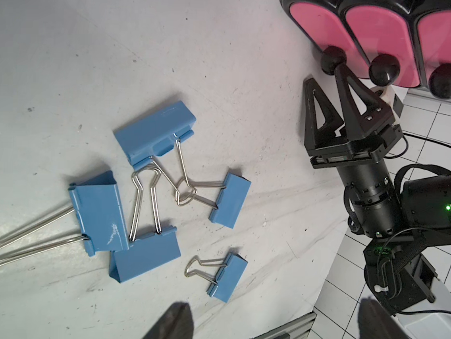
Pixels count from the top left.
How far forward is the small blue clip seen at 147,137, measured from the fingertips along where the gripper points? I need it in centimeters.
11.0
State the distance between the gripper fingertips and the boxy blue clip seen at 232,268. I need it in centimeters.
25.3
What's the left-right separation from the fingertips to the small blue clip seen at 147,137? I need it in centimeters.
8.2 to the left
